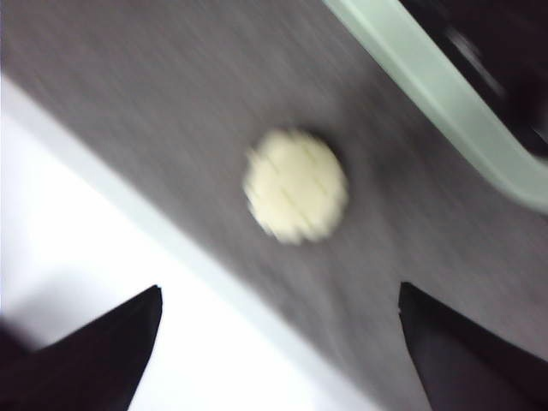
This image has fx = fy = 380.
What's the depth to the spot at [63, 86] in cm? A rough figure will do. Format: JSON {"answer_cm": 22}
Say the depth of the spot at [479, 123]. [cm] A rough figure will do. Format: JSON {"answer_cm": 18}
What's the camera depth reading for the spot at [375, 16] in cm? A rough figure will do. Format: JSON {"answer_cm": 17}
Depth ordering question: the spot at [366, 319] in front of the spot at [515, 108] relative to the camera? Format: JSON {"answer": false}
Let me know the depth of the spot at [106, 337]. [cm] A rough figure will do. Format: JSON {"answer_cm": 9}
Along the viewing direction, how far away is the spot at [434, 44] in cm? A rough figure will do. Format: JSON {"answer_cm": 17}
